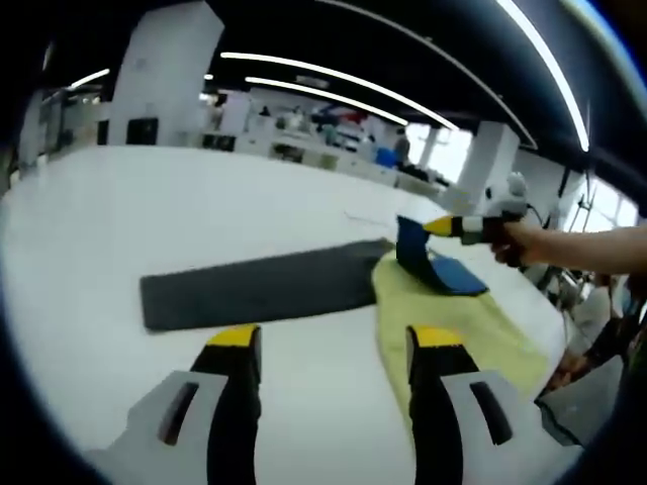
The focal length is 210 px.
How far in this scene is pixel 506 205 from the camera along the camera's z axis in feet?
0.810

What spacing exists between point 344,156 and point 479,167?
3005mm

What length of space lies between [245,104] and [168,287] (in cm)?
232.5

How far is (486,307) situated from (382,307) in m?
0.263

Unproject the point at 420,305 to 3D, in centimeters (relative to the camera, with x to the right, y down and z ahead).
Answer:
(13.6, 10.6, 30.3)

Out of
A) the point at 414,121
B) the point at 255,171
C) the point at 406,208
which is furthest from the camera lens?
the point at 414,121

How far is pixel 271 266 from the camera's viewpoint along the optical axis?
11.84 inches

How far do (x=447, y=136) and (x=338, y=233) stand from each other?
577.8 centimetres

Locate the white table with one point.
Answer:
(121,202)

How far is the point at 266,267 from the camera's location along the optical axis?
0.296 m

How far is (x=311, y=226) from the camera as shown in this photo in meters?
0.454

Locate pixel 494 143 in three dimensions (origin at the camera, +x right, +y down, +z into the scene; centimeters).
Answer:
(315.3, -181.0, 298.9)

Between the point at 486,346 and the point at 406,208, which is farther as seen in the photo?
the point at 406,208

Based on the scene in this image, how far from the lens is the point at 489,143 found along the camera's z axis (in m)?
3.105

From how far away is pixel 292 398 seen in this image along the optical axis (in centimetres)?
14.6

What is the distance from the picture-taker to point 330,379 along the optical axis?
0.174 m

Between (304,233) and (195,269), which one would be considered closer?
(195,269)

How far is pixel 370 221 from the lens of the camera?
587 millimetres
